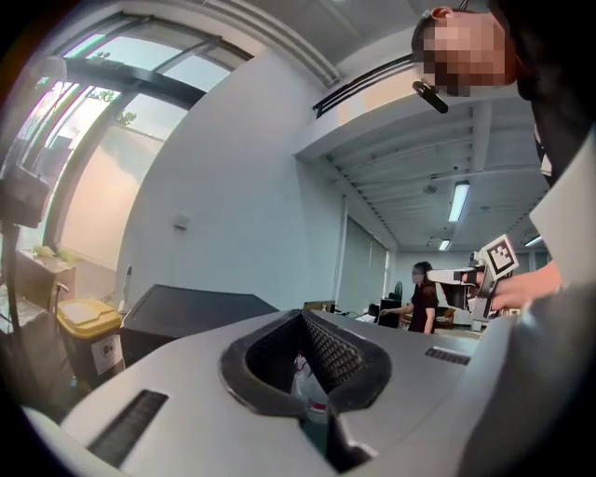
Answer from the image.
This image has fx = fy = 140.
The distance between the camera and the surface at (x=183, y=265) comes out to eighty-four centimetres.
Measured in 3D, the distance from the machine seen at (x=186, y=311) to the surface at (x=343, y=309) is two hundred sixty-six centimetres.
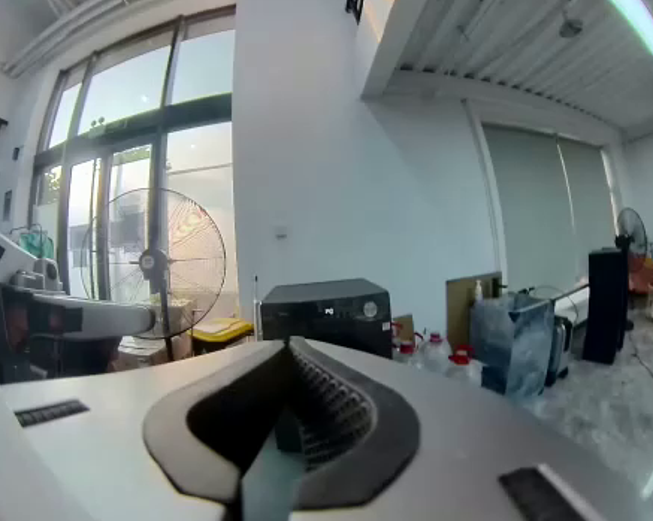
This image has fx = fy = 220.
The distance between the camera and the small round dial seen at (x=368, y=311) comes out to one hundred two centimetres.
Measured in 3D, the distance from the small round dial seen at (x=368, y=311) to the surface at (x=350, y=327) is eleven centimetres.
